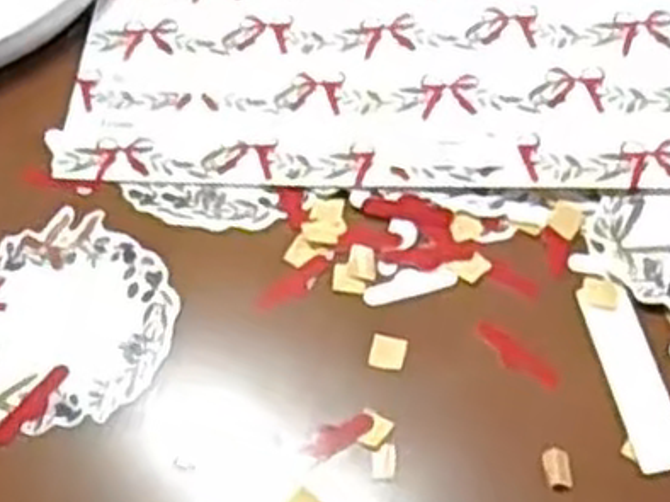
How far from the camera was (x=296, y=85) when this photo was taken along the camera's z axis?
0.39 m

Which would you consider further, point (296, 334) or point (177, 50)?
point (177, 50)

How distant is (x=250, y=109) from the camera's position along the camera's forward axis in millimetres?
386

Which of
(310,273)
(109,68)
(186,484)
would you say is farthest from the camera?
(109,68)

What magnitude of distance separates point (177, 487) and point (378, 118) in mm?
136

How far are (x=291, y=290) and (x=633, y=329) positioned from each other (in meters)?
0.10

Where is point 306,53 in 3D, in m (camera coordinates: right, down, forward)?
(-0.010, -0.068, 0.395)

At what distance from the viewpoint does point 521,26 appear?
388 mm

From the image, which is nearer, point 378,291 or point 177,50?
point 378,291

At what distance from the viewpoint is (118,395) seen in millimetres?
337

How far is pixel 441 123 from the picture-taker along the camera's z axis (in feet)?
1.22

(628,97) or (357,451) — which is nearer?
(357,451)

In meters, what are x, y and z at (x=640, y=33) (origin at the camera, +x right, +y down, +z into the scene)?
(0.102, -0.073, 0.383)

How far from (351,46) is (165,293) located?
0.11 m

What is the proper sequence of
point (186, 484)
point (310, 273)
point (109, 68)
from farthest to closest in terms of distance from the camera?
point (109, 68)
point (310, 273)
point (186, 484)

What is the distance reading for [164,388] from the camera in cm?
33.8

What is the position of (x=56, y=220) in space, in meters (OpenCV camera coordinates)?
(-0.089, -0.010, 0.367)

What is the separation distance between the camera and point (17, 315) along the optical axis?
35.2cm

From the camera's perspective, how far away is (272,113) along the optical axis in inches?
15.12

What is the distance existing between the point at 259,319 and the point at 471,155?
0.09 m

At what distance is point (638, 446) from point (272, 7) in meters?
0.20

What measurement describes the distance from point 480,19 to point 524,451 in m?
0.15

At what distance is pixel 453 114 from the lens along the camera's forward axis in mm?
374
